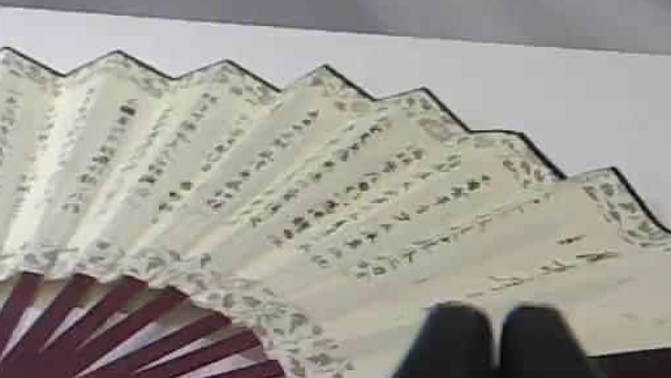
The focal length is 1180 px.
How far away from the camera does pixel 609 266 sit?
0.484m

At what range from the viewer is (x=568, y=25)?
1.269m

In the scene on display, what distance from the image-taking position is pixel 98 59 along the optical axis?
647 millimetres

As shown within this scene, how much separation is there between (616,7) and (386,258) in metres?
0.847

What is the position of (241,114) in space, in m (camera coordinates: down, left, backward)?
(-0.037, 0.046, -0.595)

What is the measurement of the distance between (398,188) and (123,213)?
0.384 ft

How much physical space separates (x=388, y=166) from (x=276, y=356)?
15.2 cm

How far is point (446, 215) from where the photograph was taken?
0.514 m

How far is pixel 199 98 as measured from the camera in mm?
609

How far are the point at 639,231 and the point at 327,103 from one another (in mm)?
178

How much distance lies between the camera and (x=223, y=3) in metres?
1.320

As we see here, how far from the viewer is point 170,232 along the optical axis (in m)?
0.501

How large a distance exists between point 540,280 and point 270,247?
0.109m

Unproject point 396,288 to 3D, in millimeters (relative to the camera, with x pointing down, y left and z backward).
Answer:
(38, -24, -462)

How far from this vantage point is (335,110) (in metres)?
0.600

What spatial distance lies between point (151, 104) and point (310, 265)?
0.166m

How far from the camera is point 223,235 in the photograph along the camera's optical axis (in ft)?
1.632

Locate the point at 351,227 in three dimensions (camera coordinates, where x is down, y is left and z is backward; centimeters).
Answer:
(1.6, -0.7, -50.4)
